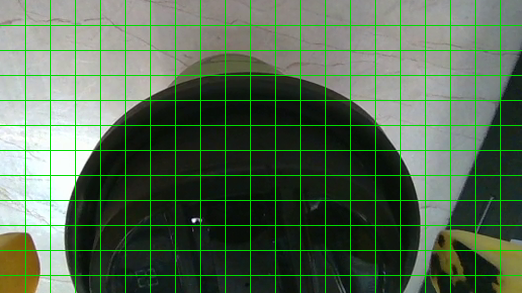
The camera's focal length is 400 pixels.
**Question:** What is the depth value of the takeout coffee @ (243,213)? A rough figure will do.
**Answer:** around 3 inches

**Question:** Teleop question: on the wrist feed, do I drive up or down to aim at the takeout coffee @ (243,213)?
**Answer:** up

